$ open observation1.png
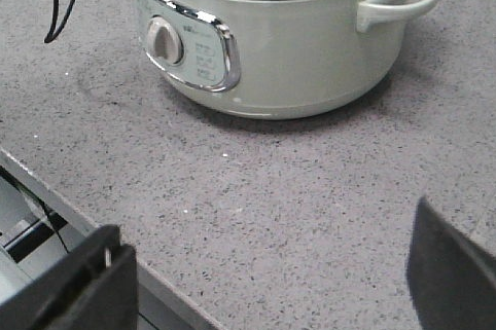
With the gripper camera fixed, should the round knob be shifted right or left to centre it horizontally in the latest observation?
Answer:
right
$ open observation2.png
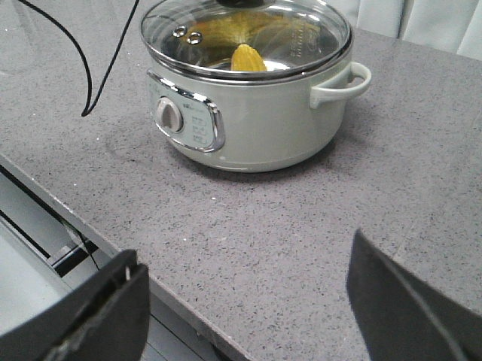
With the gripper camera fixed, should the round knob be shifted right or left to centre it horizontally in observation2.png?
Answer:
right
